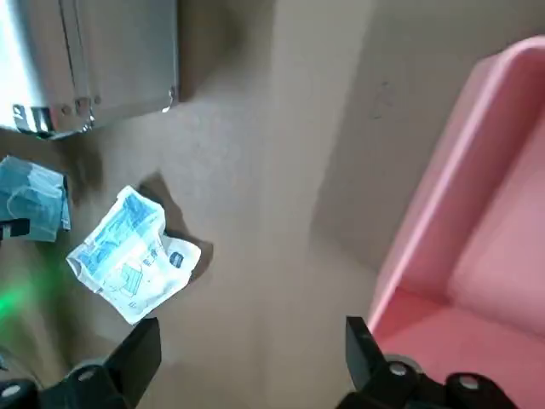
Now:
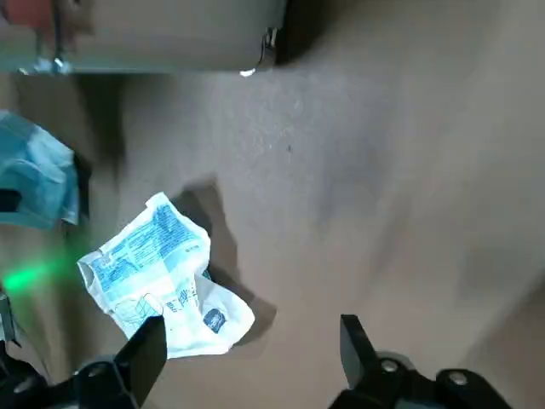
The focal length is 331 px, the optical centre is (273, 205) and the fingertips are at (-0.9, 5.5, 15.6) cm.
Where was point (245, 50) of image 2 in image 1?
[162, 100]
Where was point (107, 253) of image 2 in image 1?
[92, 242]
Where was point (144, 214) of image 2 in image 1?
[116, 205]
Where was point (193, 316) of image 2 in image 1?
[163, 263]
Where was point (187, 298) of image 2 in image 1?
[156, 252]
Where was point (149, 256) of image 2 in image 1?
[125, 232]
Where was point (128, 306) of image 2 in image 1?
[114, 276]
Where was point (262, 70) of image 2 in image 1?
[174, 105]
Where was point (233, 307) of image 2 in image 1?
[186, 248]
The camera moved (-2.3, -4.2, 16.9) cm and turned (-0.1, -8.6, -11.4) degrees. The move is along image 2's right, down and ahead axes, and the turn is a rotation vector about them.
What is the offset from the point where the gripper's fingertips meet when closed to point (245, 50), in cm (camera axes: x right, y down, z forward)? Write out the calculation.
Same point in image 1: (162, 100)
Lens distortion: small
With the camera's turn undone = (162, 100) rotated by (0.1, 8.6, 11.4) degrees = (237, 88)
Parallax in y = 88 - 50 = 38 px
Pixels from centre = 88 - 205 = -117 px
Depth = (focal length × move down - pixels from centre × move ahead) / parallax = (331 × (-4.2) - (-117) × 16.9) / 38 = (-1390.2 - (-1977.3)) / 38 = 587.1 / 38 = 15.5 cm
Right of the camera = (x - centre x) × depth / focal length = (245 - 273) × 15.5 / 331 = -1.3 cm
Down from the camera = (y - centre y) × depth / focal length = (50 - 205) × 15.5 / 331 = -7.3 cm
Offset = (right, down, depth) - fingertips = (-1.3, -7.3, 15.5) - (-0.9, 5.5, 15.6) = (-0.4, -12.8, -0.1) cm
Between the fingers? no
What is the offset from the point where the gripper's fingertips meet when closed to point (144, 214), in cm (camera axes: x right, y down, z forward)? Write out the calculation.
Same point in image 1: (116, 205)
Lens distortion: small
With the camera's turn undone = (116, 205) rotated by (0.1, 8.6, 11.4) degrees = (176, 180)
Parallax in y = 180 - 214 = -34 px
Pixels from centre = 180 - 205 = -25 px
Depth = (focal length × move down - pixels from centre × move ahead) / parallax = (331 × (-4.2) - (-25) × 16.9) / (-34) = (-1390.2 - (-422.5)) / (-34) = -967.7 / (-34) = 28.5 cm
Right of the camera = (x - centre x) × depth / focal length = (144 - 273) × 28.5 / 331 = -11.1 cm
Down from the camera = (y - centre y) × depth / focal length = (214 - 205) × 28.5 / 331 = 0.8 cm
Offset = (right, down, depth) - fingertips = (-11.1, 0.8, 28.5) - (-0.9, 5.5, 15.6) = (-10.2, -4.7, 12.9) cm
Between the fingers? no
